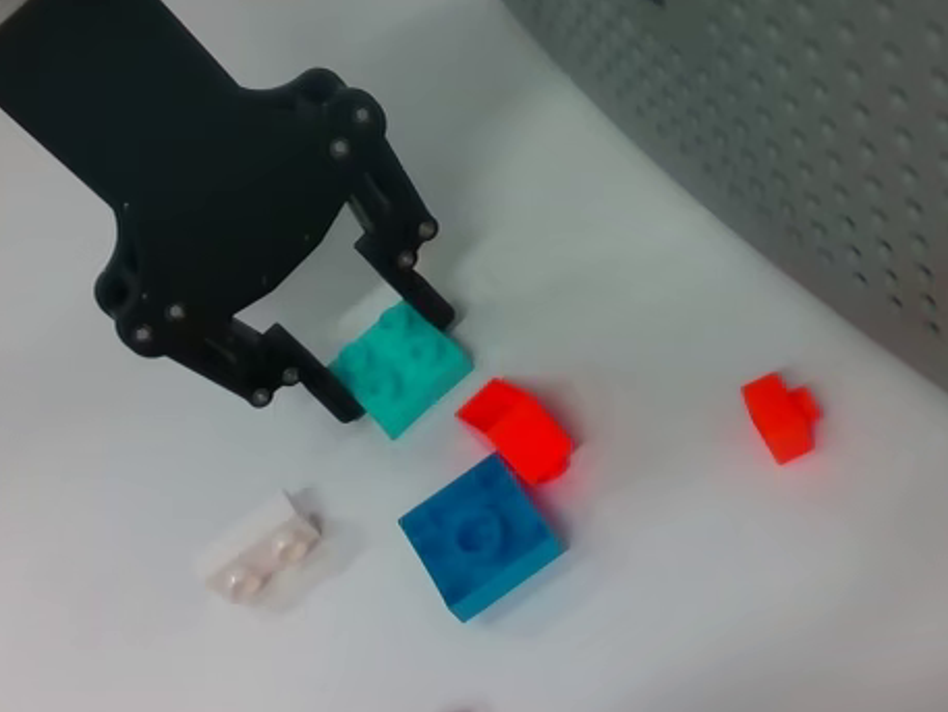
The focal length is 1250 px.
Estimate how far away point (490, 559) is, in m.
0.315
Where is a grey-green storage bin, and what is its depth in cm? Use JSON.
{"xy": [855, 79], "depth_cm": 22.6}
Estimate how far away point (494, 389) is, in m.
0.341
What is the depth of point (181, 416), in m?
0.397
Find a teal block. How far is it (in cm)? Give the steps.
Pixel: (407, 370)
Opposite edges: (360, 403), (439, 330)
Size in pixels = sqrt((439 - 360)^2 + (403 - 330)^2) = 108 px
True size: about 3.1 cm
Depth = focal length * true size / size in pixels = 1250 * 3.1 / 108 = 35.9 cm
